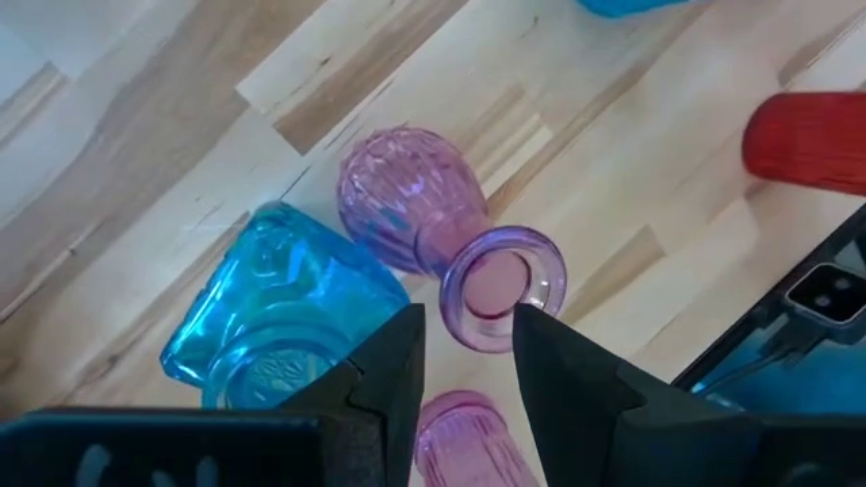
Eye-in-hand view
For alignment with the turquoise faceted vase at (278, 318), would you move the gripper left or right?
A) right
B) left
B)
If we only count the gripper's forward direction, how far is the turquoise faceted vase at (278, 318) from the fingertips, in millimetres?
23 mm
